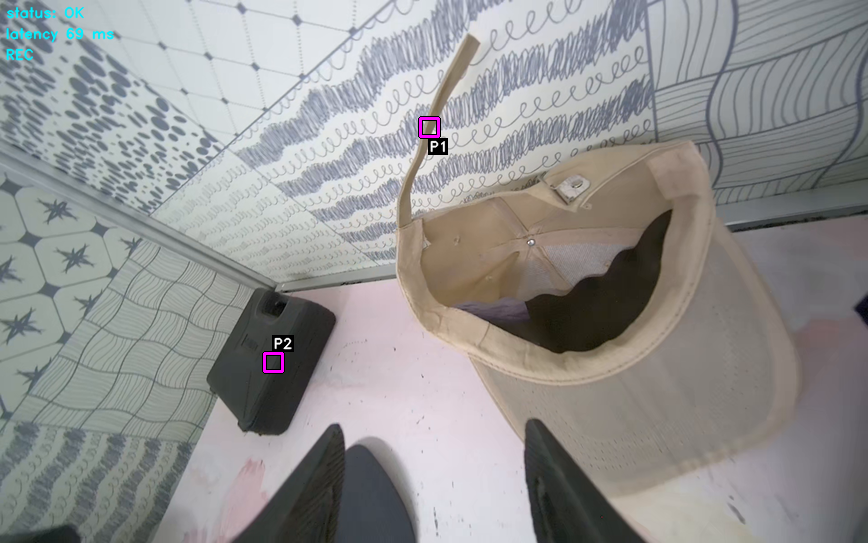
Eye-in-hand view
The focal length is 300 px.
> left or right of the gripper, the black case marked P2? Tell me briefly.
The black case marked P2? left.
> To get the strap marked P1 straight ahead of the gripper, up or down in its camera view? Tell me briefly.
Direction: up.
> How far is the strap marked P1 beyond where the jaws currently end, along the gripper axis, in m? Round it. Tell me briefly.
About 0.22 meters along the axis.
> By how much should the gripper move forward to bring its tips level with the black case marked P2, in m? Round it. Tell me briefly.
Around 0.28 meters forward.
